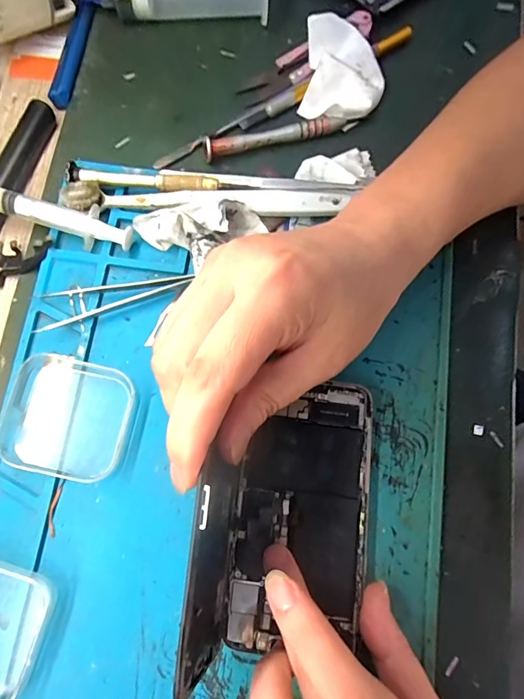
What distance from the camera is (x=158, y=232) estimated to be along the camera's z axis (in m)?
0.252

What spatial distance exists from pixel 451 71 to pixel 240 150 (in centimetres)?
16.2

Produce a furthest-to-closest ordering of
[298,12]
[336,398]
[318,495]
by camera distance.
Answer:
[298,12]
[336,398]
[318,495]

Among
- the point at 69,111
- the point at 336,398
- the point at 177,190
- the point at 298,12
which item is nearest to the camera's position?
the point at 336,398

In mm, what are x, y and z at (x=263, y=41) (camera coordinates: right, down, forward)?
(-2, -215, 325)

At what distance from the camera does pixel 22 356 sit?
0.738 ft

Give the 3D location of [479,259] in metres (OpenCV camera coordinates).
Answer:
(0.132, -0.052, 0.275)

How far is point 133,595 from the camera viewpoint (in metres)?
0.191

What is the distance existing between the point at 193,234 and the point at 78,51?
179mm

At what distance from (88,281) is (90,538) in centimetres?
15.0

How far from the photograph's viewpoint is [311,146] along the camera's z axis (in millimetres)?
293

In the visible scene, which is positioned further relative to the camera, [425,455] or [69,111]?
[69,111]

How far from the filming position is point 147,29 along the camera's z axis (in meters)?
0.322

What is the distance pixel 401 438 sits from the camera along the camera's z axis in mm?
230

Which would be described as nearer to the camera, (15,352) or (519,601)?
(15,352)

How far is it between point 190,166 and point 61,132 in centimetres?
9.5

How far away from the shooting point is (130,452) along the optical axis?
212mm

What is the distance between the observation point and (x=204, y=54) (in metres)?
0.318

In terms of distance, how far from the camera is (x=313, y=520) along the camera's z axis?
205 mm

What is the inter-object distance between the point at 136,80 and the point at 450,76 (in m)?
0.217

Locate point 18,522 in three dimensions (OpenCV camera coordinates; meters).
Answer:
(-0.131, 0.093, 0.193)

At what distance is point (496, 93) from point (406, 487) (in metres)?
0.206

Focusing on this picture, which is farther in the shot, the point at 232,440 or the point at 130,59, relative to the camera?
the point at 130,59
